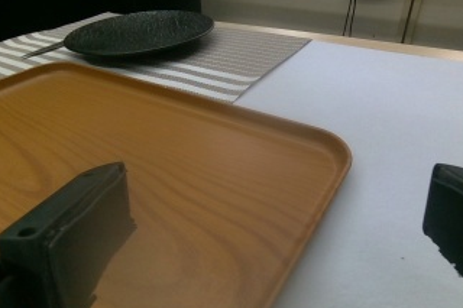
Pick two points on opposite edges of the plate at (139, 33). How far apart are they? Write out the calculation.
Actual span ≈ 20.0 cm
Edge pixels: (66, 45), (211, 21)
Span in pixels = √((211 − 66)² + (45 − 21)²) = 147 px
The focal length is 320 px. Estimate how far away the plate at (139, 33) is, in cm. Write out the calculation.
Depth = focal length × actual span ÷ span in pixels = 320 × 20.0 ÷ 147 = 43.5 cm
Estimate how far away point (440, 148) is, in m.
0.24
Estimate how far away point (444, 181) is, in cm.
8.3
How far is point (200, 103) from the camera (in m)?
0.29
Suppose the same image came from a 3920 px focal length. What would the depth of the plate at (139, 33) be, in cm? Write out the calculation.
Depth = focal length × actual span ÷ span in pixels = 3920 × 20.0 ÷ 147 = 533.3 cm
